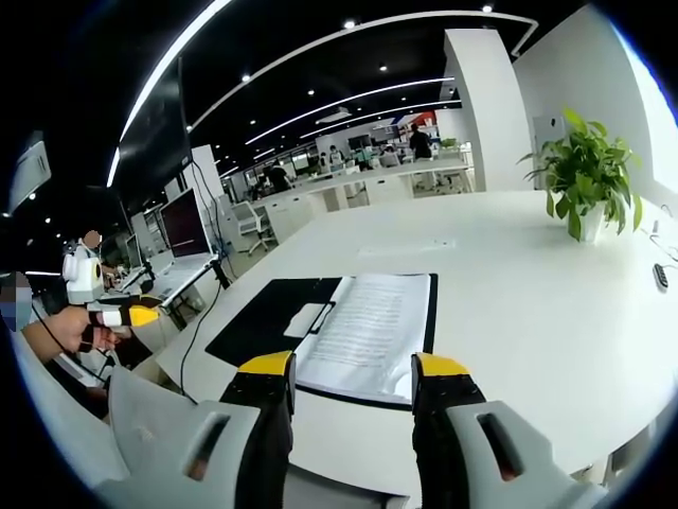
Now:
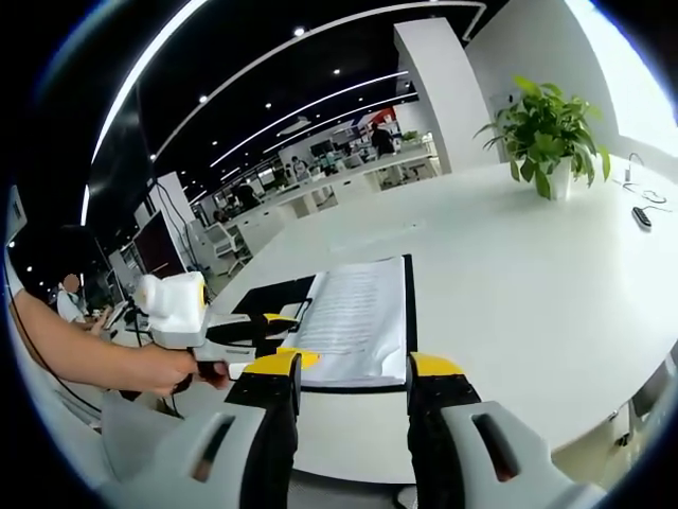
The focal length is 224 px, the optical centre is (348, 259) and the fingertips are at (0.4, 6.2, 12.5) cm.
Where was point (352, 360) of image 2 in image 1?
[367, 373]
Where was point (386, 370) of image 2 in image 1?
[399, 389]
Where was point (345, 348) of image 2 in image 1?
[363, 360]
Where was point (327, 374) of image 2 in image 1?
[342, 383]
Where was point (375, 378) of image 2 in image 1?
[387, 394]
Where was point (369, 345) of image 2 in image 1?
[386, 361]
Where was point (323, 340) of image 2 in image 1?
[342, 349]
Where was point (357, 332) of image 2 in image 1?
[376, 346]
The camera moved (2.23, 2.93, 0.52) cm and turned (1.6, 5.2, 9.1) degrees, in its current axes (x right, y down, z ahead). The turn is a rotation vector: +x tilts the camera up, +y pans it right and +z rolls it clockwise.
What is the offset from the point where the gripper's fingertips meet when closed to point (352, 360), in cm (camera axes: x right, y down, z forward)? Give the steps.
Match in image 1: (367, 373)
Lens distortion: too large to triangulate
Estimated depth ~ 27.9 cm
Right of the camera ~ 0.5 cm
Down from the camera ~ 13.5 cm
From the fingertips = (right, down, depth) - fingertips = (0.5, 13.5, 27.9) - (0.4, 6.2, 12.5) = (0.1, 7.3, 15.4) cm
Would the fingertips close on that exact spot? no
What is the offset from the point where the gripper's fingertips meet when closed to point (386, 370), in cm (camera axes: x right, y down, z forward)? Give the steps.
Match in image 1: (399, 389)
Lens distortion: too large to triangulate
Estimated depth ~ 24.4 cm
Right of the camera ~ 4.6 cm
Down from the camera ~ 13.4 cm
From the fingertips = (right, down, depth) - fingertips = (4.6, 13.4, 24.4) - (0.4, 6.2, 12.5) = (4.2, 7.2, 11.9) cm
Would the fingertips close on that exact spot? no
